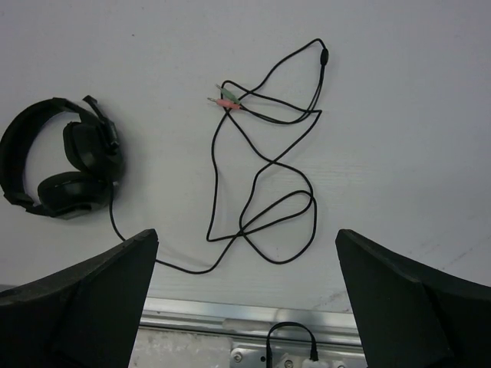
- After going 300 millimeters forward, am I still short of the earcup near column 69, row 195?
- No
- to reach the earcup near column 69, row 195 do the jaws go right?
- No
